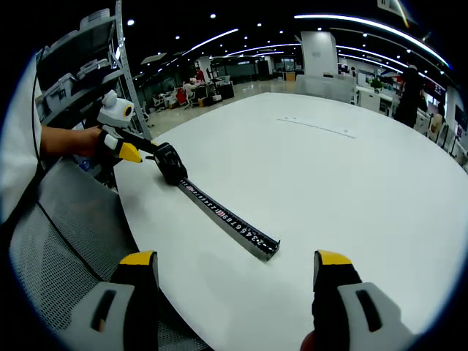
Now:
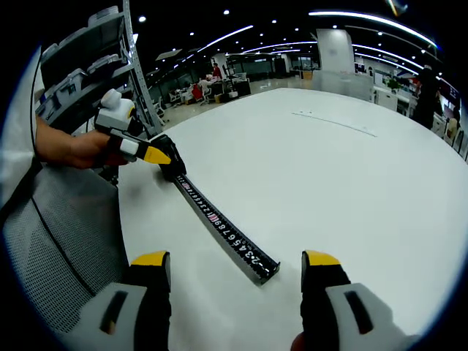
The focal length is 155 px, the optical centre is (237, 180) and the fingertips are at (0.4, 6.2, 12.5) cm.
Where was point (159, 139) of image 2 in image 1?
[163, 147]
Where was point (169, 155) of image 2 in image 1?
[173, 161]
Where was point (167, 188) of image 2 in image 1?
[171, 191]
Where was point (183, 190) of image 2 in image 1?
[188, 192]
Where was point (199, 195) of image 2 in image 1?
[204, 196]
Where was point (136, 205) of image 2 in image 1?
[142, 208]
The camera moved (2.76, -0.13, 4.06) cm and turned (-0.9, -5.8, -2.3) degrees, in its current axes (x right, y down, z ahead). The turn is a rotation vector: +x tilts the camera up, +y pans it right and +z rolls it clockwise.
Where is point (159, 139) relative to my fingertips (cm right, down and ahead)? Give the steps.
Same point in image 1: (163, 147)
Lens distortion: significant, but it mostly cancels in the depth
With the camera's turn undone = (163, 147) rotated by (0.9, 5.8, 2.3) degrees = (183, 143)
Parallax in x = 183 - 159 = 24 px
Pixels from centre = 183 - 237 = -54 px
Depth = (focal length * move right - pixels from centre * move ahead) / parallax = (155 * 2.76 - (-54) * 4.06) / 24 = (427.8 - (-219.24)) / 24 = 647.04 / 24 = 27.0 cm
Right of the camera ~ -15.2 cm
Down from the camera ~ -8.2 cm
Offset = (right, down, depth) - fingertips = (-15.2, -8.2, 27.0) - (0.4, 6.2, 12.5) = (-15.6, -14.4, 14.5) cm
Between the fingers? no
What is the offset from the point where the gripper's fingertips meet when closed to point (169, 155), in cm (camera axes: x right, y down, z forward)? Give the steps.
Same point in image 1: (173, 161)
Lens distortion: too large to triangulate
Depth ~ 27.1 cm
Right of the camera ~ -12.8 cm
Down from the camera ~ -4.8 cm
Offset = (right, down, depth) - fingertips = (-12.8, -4.8, 27.1) - (0.4, 6.2, 12.5) = (-13.2, -11.0, 14.6) cm
Between the fingers? no
